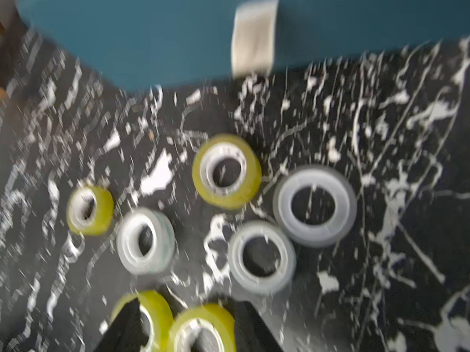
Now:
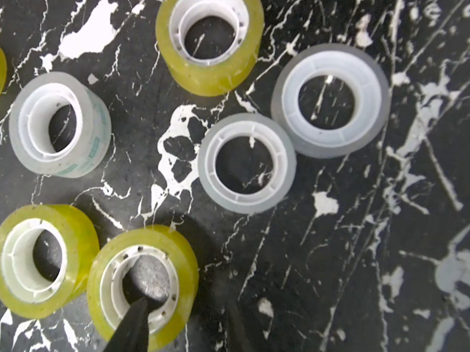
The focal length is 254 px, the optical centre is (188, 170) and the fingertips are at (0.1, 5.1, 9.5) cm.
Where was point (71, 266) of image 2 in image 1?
[156, 336]
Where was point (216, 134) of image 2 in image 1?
[238, 237]
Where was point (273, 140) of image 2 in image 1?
[276, 238]
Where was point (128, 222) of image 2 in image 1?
[190, 302]
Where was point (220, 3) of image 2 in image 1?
[230, 151]
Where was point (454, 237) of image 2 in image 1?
[444, 306]
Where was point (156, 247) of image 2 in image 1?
[207, 321]
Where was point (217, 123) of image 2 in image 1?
[239, 228]
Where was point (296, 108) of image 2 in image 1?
[290, 213]
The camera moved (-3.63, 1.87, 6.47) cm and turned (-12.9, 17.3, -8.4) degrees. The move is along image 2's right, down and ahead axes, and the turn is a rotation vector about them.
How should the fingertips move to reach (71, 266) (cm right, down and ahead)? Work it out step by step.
Match in image 1: (156, 336)
Lens distortion: small, but non-square pixels can throw off triangulation
Depth by eye ~ 11.5 cm
Right of the camera ~ -5.3 cm
Down from the camera ~ 4.1 cm
Offset = (right, down, depth) - fingertips = (-5.3, 4.1, 11.5) - (0.1, 5.1, 9.5) = (-5.4, -1.0, 2.0) cm
Would the fingertips close on that exact spot? no
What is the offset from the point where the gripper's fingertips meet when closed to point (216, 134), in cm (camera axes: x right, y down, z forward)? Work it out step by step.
Match in image 1: (238, 237)
Lens distortion: small
Corrected for the turn = (238, 237) rotated by (12.9, -17.3, 8.4) degrees = (154, 179)
Parallax in x = 154 - 216 = -62 px
Pixels from centre = 154 - 188 = -34 px
Depth = (focal length * move right - pixels from centre * move ahead) / parallax = (254 * (-3.63) - (-34) * 6.47) / (-62) = (-922.02 - (-219.98)) / (-62) = -702.04 / (-62) = 11.3 cm
Right of the camera = (x - centre x) * depth / focal length = (216 - 188) * 11.3 / 254 = 1.2 cm
Down from the camera = (y - centre y) * depth / focal length = (134 - 170) * 11.3 / 254 = -1.6 cm
Offset = (right, down, depth) - fingertips = (1.2, -1.6, 11.3) - (0.1, 5.1, 9.5) = (1.1, -6.7, 1.8) cm
Would the fingertips close on that exact spot? no
